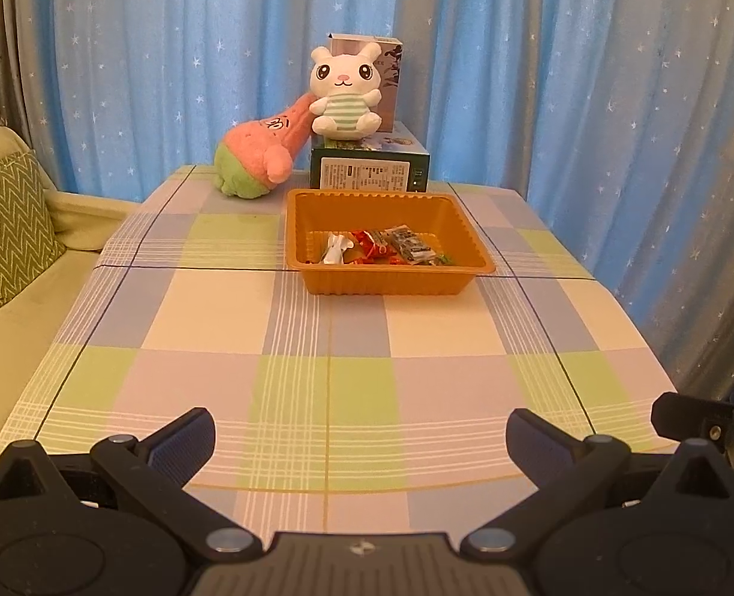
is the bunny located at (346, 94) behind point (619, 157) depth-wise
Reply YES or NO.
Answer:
NO
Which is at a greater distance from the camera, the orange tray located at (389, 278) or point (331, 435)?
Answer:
The orange tray located at (389, 278)
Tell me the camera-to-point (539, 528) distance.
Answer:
6.2 centimetres
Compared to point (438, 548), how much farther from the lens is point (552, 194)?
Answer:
102.0 centimetres
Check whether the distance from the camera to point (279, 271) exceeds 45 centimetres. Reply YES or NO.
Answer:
YES
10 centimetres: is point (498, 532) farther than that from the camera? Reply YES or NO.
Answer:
NO
